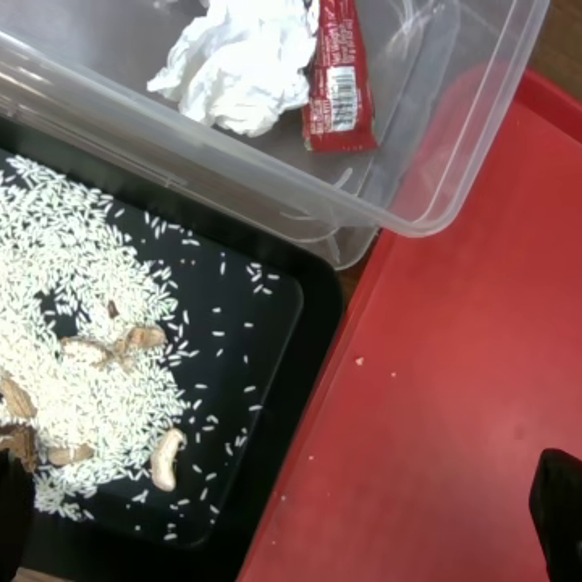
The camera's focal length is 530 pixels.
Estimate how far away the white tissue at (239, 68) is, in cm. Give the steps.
Physical size ≈ 6.8 cm
Opposite edges: (164, 68), (303, 68)
Size in the image = 303 - 164 = 139 px
Depth = focal length × physical size / size in the image = 530 × 6.8 / 139 = 25.9 cm
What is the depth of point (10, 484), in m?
0.09
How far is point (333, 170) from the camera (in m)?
0.30
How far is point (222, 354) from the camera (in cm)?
29.4
